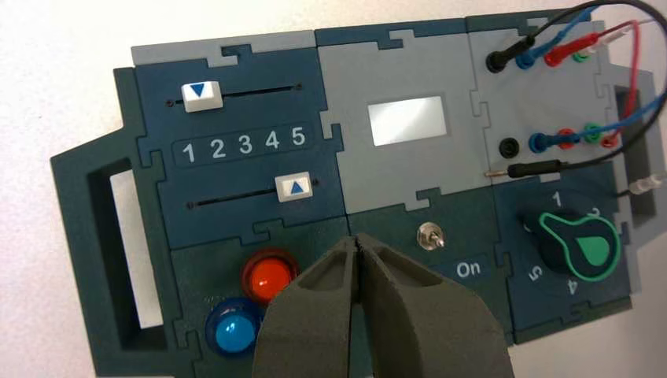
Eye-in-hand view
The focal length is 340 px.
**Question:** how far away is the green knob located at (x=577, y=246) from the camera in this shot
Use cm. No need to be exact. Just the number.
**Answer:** 21

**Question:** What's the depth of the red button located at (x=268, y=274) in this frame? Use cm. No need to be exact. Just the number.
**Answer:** 18

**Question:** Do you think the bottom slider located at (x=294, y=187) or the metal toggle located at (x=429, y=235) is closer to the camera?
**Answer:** bottom slider

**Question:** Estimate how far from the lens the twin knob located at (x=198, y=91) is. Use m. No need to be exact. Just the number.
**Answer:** 0.17

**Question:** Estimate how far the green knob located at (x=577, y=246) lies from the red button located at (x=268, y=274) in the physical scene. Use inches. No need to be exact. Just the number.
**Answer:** 7

